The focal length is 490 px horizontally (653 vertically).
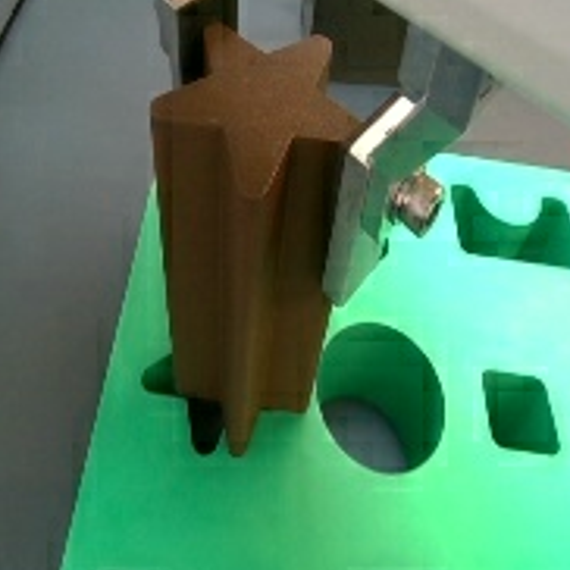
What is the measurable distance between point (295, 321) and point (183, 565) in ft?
0.243

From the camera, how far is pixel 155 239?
0.751 feet

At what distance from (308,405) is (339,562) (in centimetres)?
4.2

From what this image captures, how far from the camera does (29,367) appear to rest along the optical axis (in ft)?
0.797

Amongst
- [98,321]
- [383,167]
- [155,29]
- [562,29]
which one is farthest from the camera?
[155,29]

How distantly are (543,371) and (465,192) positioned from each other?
85 mm

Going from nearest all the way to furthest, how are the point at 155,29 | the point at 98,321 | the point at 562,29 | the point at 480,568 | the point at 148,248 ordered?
the point at 562,29 → the point at 480,568 → the point at 148,248 → the point at 98,321 → the point at 155,29

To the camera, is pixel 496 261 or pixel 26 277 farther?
pixel 26 277

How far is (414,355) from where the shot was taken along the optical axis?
0.720 ft

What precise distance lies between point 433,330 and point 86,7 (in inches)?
14.02

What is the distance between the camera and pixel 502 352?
0.221 metres

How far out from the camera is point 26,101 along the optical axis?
1.121 feet

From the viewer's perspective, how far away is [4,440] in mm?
223

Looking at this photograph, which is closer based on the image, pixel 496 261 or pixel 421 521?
pixel 421 521

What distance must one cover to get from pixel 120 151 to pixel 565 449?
28.0 centimetres

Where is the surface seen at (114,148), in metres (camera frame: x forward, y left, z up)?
(0.328, 0.117, 0.070)

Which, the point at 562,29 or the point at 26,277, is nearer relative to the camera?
the point at 562,29

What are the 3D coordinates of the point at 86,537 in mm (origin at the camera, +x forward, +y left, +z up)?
(162, 69, -66)

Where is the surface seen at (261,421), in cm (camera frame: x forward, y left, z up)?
(19.1, 0.9, -4.0)

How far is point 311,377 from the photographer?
16.9cm

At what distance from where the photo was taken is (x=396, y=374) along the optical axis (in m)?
0.230

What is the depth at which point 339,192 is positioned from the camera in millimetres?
119

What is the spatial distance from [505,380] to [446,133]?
141 millimetres
